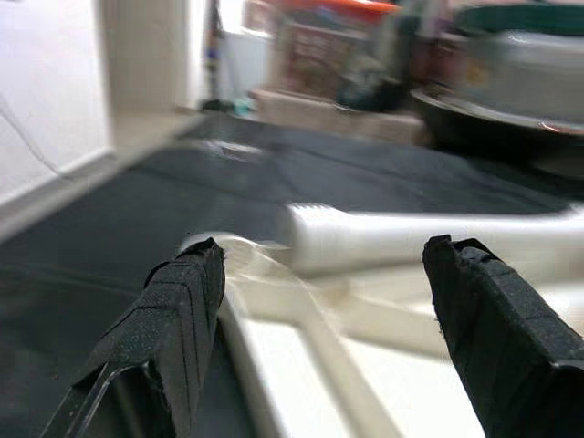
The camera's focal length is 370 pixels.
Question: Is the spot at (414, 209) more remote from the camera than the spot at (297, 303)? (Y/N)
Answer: Y

